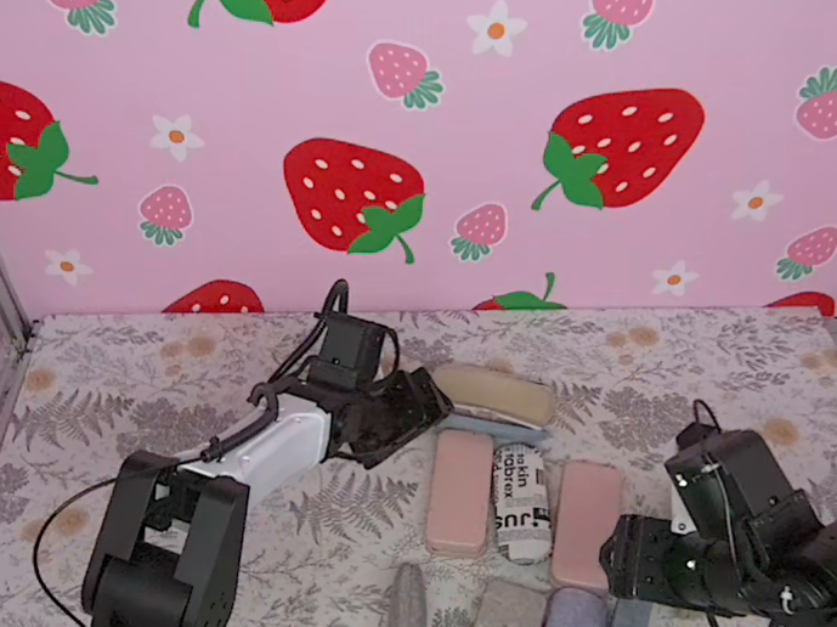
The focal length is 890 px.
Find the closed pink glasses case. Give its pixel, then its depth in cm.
(461, 476), 106.2 cm
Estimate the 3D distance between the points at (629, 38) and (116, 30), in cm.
55.6
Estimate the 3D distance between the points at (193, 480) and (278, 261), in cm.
60.4
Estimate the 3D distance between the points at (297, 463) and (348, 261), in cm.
50.0
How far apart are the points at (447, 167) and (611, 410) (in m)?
0.372
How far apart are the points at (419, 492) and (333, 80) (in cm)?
48.5
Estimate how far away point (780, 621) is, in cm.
54.7
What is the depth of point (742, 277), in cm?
121.9
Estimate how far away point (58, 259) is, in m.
1.185
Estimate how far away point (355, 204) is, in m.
1.120
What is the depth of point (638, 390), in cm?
117.0
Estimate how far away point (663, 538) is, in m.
0.697
